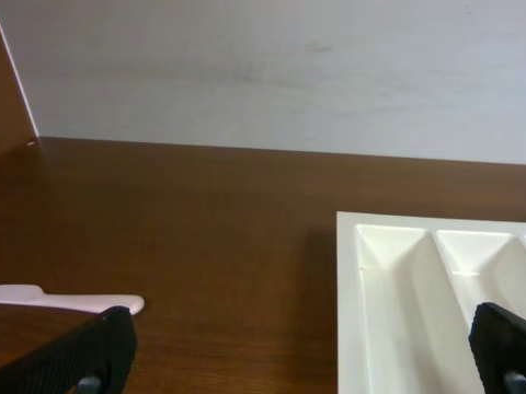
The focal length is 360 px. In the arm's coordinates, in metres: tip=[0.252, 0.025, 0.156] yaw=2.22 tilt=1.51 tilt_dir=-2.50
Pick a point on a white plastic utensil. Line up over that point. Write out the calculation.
White plastic utensil: pixel (15, 294)
Where the gripper would land: below the image
Gap right in the image ≈ -0.259 m
Gap up in the image ≈ 0.168 m
Image right, in the arm's axes = (cos(yaw), sin(yaw)) = (cos(2.22), sin(2.22)) = (-0.605, 0.797)
Image up, in the arm's axes = (-sin(yaw), cos(yaw)) = (-0.797, -0.605)
Move = gap right × image right + gap up × image up = -0.259 × (-0.605, 0.797) + 0.168 × (-0.797, -0.605) = (0.023, -0.308) m
Target = tip + move = (0.252, 0.025) + (0.023, -0.308) = (0.275, -0.283) m
Length of the move = √(0.023² + (-0.308)²) = 0.309 m
Lined up to begin with (within 0.02 m)? 0.309 ≥ 0.02, so no
